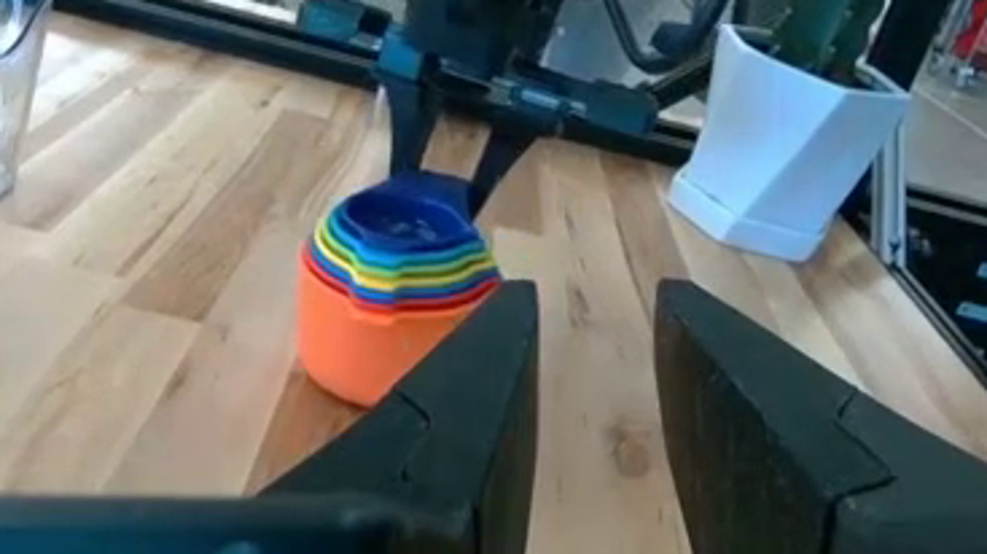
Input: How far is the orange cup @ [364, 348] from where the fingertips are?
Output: Something like 25.3 centimeters.
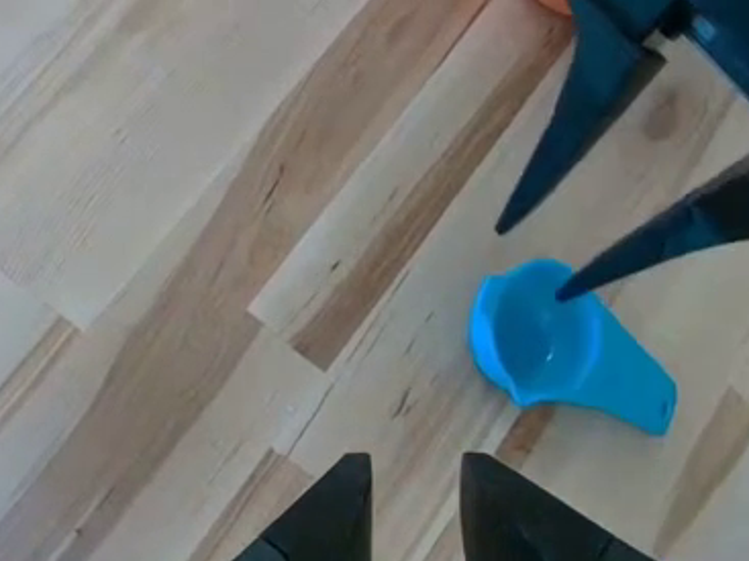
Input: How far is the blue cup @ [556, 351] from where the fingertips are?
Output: Something like 21.6 centimeters.
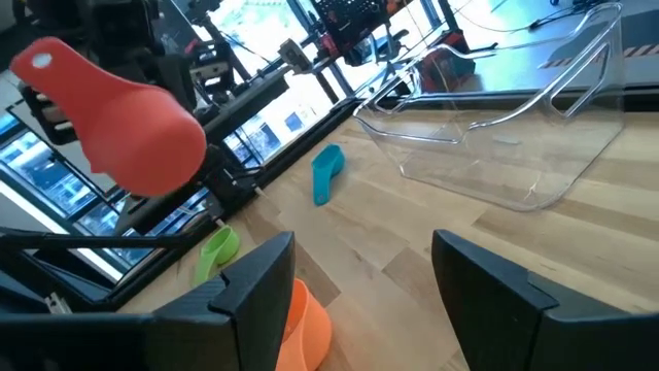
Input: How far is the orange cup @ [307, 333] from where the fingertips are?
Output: Something like 20.1 centimeters.
